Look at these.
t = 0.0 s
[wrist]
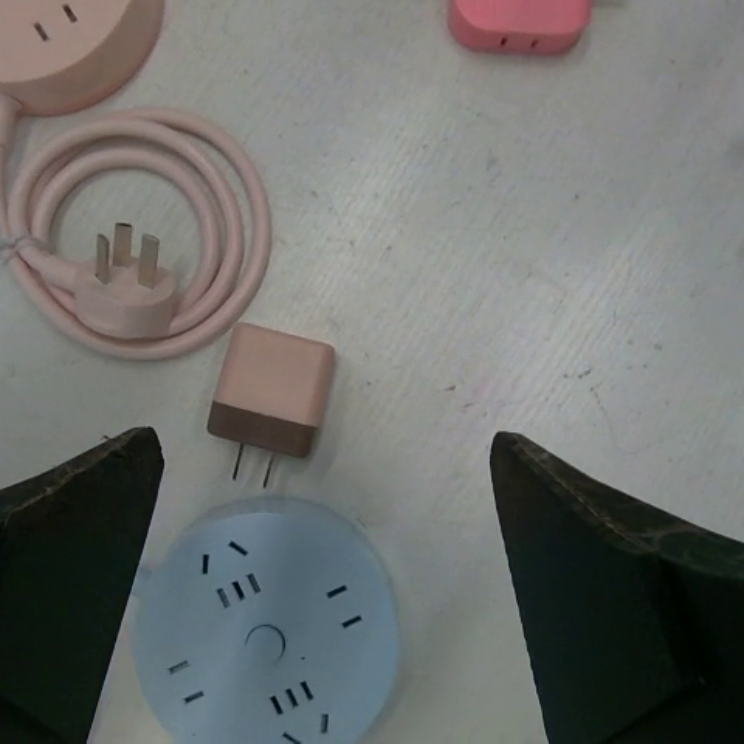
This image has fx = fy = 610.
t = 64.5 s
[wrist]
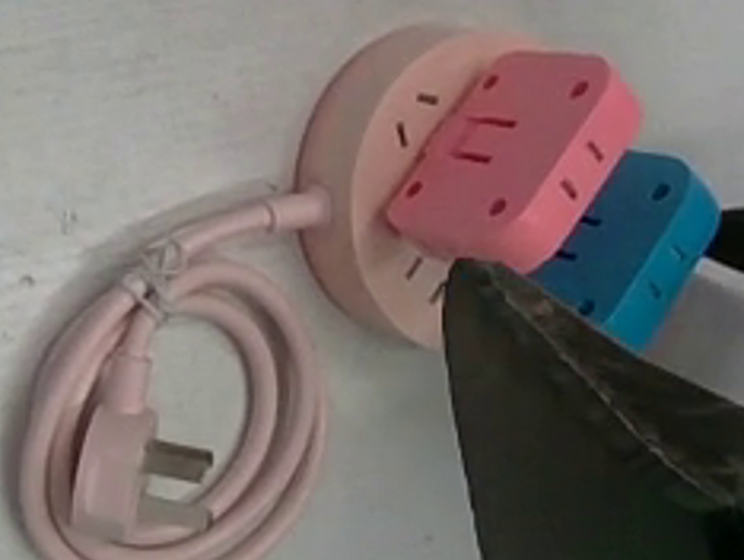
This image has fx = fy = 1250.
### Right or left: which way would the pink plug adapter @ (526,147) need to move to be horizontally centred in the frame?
left

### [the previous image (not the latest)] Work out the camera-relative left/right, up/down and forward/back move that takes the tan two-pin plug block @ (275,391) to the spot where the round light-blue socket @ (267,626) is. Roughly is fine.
left by 3 mm, down by 88 mm and back by 3 mm

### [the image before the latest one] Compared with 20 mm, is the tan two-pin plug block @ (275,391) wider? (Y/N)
Y

